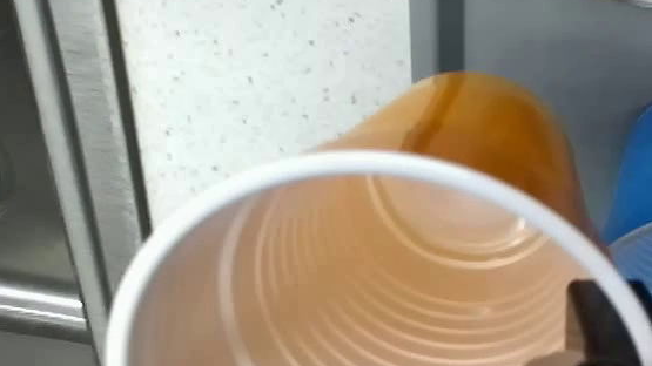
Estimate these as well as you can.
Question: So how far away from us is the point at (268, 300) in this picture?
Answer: Roughly 19.8 cm.

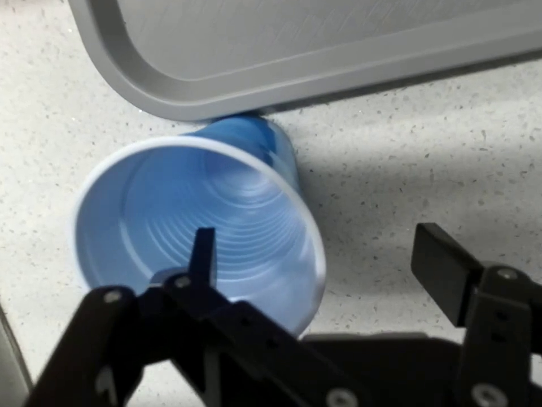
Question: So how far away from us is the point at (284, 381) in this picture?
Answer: Roughly 7.5 cm.

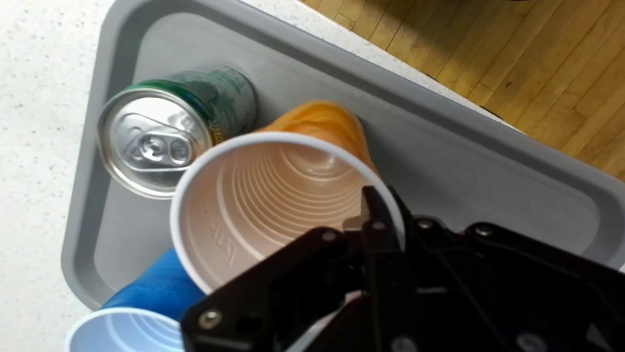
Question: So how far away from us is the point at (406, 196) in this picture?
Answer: Roughly 28.1 cm.

